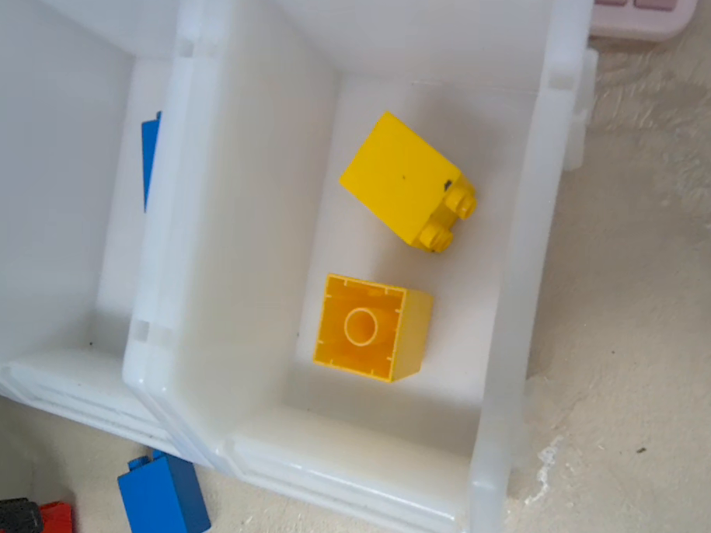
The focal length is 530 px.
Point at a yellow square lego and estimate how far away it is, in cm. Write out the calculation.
Position in the image: (411, 186)
Edge pixels: (382, 221), (438, 152)
Span in pixels = √((438 − 382)² + (221 − 152)²) = 89 px
Actual span ≈ 3.1 cm
Depth = focal length × actual span ÷ span in pixels = 530 × 3.1 ÷ 89 = 18.5 cm
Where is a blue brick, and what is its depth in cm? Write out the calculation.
Position in the image: (168, 520)
Edge pixels: (126, 511), (200, 489)
Span in pixels = √((200 − 126)² + (511 − 489)²) = 77 px
Actual span ≈ 3.6 cm
Depth = focal length × actual span ÷ span in pixels = 530 × 3.6 ÷ 77 = 24.8 cm
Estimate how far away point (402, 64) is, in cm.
21.4
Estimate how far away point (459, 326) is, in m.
0.222
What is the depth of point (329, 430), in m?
0.223
